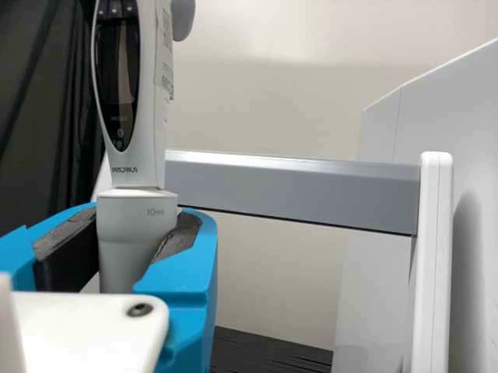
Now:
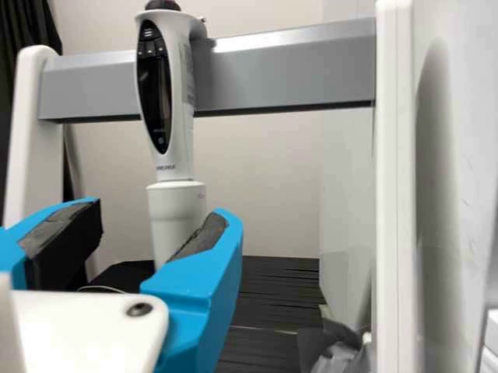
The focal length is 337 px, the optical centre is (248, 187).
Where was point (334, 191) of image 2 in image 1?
[357, 289]
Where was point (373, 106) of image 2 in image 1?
[413, 237]
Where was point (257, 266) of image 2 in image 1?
[264, 347]
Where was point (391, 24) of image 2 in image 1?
[434, 176]
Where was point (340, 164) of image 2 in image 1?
[367, 264]
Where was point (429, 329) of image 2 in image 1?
out of view
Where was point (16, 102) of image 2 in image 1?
[102, 180]
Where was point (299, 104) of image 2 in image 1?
[348, 225]
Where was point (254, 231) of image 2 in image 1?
[263, 306]
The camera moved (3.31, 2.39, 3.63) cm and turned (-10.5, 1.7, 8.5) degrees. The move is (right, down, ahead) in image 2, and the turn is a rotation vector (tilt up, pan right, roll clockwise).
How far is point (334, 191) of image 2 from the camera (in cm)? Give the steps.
In image 1: (357, 289)
Lens distortion: small
Corrected for the turn = (357, 289) rotated by (10.5, -1.7, -8.5) degrees = (351, 208)
Disparity in x = 351 − 334 = 17 px
Pixels from centre = 351 − 248 = 103 px
Depth = (focal length × move right − pixels from centre × move ahead) ÷ disparity = (337 × 3.31 − 103 × 3.63) ÷ 17 = (1115.47 − 373.89) ÷ 17 = 741.58 ÷ 17 = 43.6 cm
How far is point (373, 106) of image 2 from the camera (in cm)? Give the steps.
In image 1: (413, 237)
Lens distortion: small
Corrected for the turn = (413, 237) rotated by (10.5, -1.7, -8.5) degrees = (401, 151)
Disparity in y = 151 − 106 = 45 px
Pixels from centre = 151 − 187 = -36 px
Depth = (focal length × move down − pixels from centre × move ahead) ÷ disparity = (337 × 2.39 − (-36) × 3.63) ÷ 45 = (805.43 − (-130.68)) ÷ 45 = 936.11 ÷ 45 = 20.8 cm
